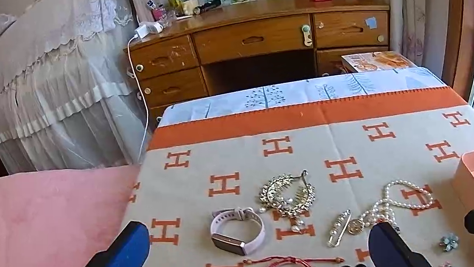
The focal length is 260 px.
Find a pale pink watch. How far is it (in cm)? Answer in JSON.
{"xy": [230, 244], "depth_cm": 28.2}
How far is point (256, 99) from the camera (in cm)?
55.1
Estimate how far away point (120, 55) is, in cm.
112.4
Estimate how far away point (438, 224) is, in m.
0.26
